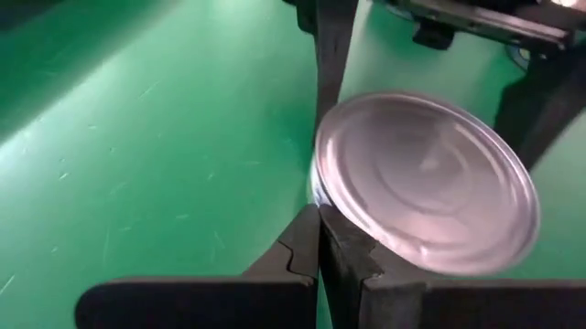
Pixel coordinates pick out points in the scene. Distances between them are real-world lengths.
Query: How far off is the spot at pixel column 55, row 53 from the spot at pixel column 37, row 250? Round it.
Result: About 12 centimetres.
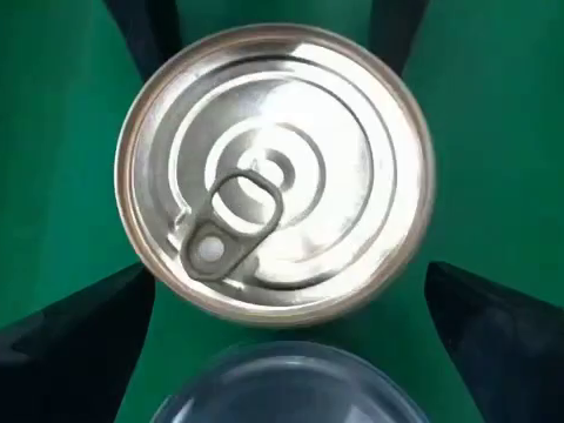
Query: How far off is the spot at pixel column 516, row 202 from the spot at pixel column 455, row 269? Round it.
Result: About 6 centimetres.
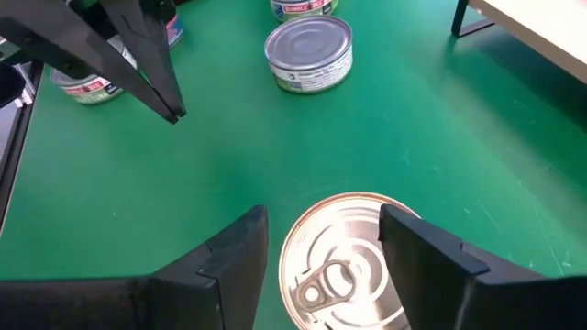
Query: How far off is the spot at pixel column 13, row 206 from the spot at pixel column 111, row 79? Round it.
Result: About 25 centimetres.
